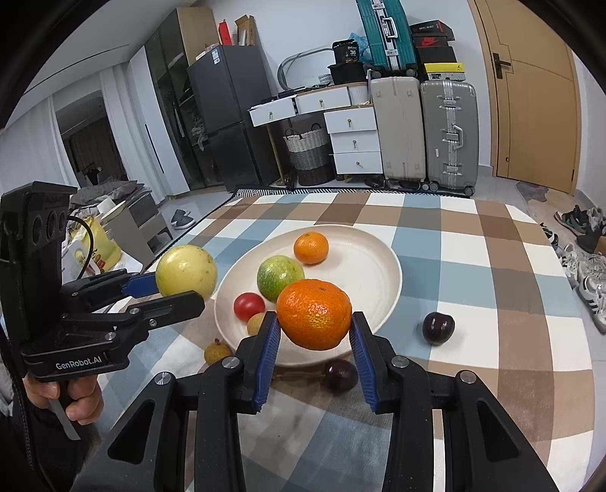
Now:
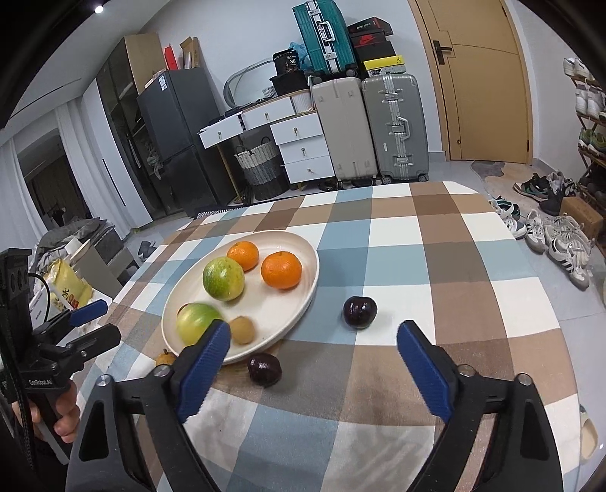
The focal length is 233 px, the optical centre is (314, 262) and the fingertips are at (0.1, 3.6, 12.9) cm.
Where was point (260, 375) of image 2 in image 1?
[336, 383]
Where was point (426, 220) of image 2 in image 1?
[492, 243]
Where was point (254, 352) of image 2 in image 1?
[333, 359]
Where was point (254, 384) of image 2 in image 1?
[324, 391]
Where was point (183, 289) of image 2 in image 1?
[242, 273]
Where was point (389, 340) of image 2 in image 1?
[461, 359]
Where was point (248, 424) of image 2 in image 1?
[313, 431]
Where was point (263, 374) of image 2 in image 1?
[338, 382]
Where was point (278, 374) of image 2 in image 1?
[353, 383]
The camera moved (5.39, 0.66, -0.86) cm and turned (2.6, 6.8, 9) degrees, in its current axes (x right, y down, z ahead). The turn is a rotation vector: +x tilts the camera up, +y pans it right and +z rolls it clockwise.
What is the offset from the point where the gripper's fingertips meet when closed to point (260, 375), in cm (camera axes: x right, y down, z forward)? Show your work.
Match in image 1: (336, 383)
Lens distortion: too large to triangulate
Depth by eye ≈ 15.7 cm
Right of the camera ≈ -4.0 cm
Down from the camera ≈ 8.5 cm
Offset = (right, down, depth) - fingertips = (-4.0, 8.5, 15.7) - (0.1, 3.6, 12.9) = (-4.1, 4.9, 2.8) cm
Between the fingers? no
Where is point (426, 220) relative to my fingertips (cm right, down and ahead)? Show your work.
Match in image 1: (492, 243)
Lens distortion: too large to triangulate
Depth by eye ≈ 27.8 cm
Right of the camera ≈ 14.8 cm
Down from the camera ≈ -5.5 cm
Offset = (right, down, depth) - fingertips = (14.8, -5.5, 27.8) - (0.1, 3.6, 12.9) = (14.7, -9.1, 14.9) cm
Between the fingers? no
